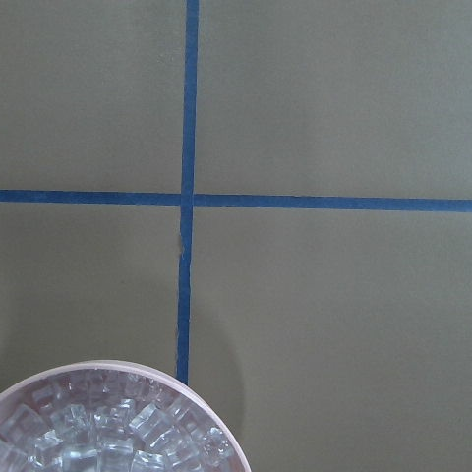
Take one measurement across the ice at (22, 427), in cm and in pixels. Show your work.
True span ≈ 2.3 cm
Edge pixels: (10, 416), (33, 438)
Span in the image = √((33 - 10)² + (438 - 416)²) = 32 px
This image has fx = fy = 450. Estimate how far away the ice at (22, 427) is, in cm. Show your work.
Depth = focal length · true span / span in the image = 450 · 2.3 / 32 = 32.3 cm
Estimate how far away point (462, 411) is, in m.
0.374
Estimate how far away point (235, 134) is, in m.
0.375
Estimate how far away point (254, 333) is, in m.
0.376
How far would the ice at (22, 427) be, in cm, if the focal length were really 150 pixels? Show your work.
Depth = focal length · true span / span in the image = 150 · 2.3 / 32 = 10.8 cm
